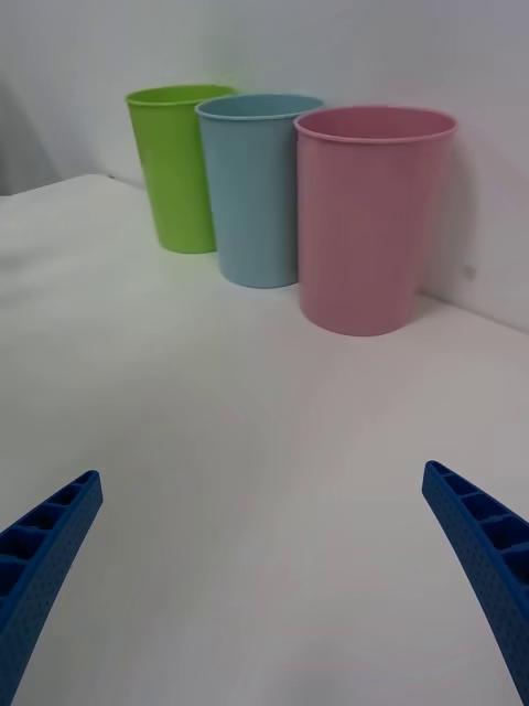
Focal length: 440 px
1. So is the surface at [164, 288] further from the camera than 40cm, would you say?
yes
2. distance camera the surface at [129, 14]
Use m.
0.733m
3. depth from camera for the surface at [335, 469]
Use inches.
14.8in
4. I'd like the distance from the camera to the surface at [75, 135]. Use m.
1.053m
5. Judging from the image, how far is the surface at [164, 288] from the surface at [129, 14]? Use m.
0.506m
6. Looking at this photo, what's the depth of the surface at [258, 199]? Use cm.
53.4cm
